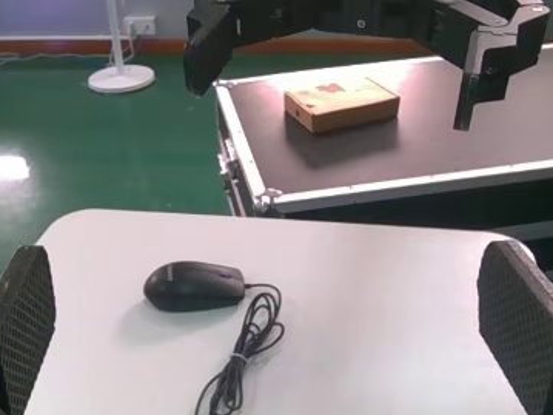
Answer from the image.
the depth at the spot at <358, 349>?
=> 0.66 m
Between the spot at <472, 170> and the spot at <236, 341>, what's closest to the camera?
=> the spot at <236, 341>
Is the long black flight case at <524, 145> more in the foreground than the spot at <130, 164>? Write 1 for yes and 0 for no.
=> 1
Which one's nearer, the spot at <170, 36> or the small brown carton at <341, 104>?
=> the small brown carton at <341, 104>
